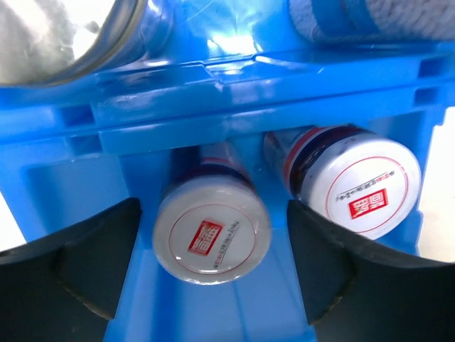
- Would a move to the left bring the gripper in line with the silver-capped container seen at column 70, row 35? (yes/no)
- Yes
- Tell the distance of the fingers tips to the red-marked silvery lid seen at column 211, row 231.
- 0.8 inches
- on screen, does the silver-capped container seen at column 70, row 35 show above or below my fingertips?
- Above
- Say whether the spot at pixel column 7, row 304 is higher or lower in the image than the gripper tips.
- Lower
